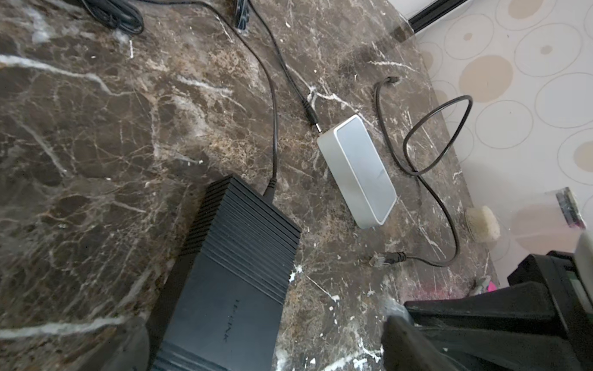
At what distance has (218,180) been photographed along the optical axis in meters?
0.20

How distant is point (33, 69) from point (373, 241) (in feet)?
1.03

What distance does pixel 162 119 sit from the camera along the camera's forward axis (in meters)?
0.18

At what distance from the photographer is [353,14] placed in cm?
48.2

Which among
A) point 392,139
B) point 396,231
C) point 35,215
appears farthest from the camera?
point 392,139

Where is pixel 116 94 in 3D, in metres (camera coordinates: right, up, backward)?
(-0.106, 0.050, -0.158)

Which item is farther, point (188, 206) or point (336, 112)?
point (336, 112)

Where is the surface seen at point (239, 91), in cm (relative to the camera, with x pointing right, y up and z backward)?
(-4.8, 7.4, -23.5)

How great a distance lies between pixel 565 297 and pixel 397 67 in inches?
18.74

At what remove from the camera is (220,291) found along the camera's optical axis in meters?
0.15

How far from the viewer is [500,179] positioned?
2.334ft

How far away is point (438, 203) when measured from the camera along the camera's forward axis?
20.48 inches

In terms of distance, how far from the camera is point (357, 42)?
45.8 centimetres

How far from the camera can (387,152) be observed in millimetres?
425

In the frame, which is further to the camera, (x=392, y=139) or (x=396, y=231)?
(x=392, y=139)

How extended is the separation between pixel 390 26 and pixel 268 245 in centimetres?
59.3

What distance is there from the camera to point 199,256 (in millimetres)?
146

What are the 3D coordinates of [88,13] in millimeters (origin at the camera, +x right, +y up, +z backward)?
(-125, 96, -156)

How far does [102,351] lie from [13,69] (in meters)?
0.14

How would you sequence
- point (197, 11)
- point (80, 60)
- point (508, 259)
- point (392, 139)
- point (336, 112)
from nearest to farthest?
point (80, 60), point (197, 11), point (336, 112), point (392, 139), point (508, 259)

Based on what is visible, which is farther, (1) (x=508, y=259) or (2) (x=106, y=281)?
(1) (x=508, y=259)

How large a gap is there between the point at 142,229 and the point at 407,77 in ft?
1.91

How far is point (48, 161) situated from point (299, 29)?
0.955 feet
